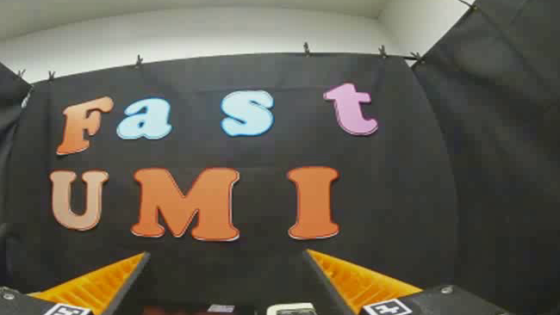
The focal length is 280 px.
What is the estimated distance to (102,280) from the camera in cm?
9.4

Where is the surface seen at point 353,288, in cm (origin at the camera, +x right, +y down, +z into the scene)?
(3.5, 6.4, 10.5)

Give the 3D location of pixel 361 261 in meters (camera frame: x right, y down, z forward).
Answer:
(0.310, 0.425, 0.912)

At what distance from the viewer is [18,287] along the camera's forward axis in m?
0.659

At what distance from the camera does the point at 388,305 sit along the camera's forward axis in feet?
0.257

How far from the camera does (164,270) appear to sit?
82.3cm

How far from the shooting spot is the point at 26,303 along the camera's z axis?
1.97 inches

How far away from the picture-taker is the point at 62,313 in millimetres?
54

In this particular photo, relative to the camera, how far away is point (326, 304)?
10.3 centimetres

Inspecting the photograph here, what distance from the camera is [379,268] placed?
90.8 cm

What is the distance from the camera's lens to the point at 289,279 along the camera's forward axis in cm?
86.5
